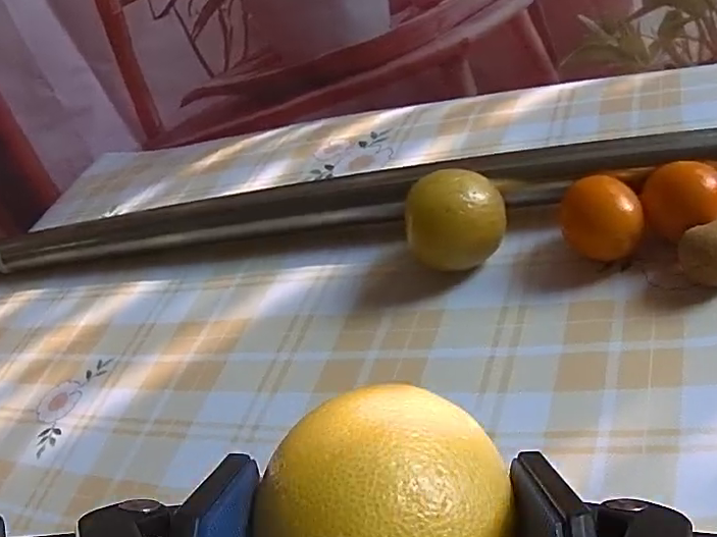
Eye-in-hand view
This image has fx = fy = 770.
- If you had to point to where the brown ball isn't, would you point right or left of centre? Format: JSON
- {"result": "left"}
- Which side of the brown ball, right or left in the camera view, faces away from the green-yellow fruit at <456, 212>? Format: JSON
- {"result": "right"}
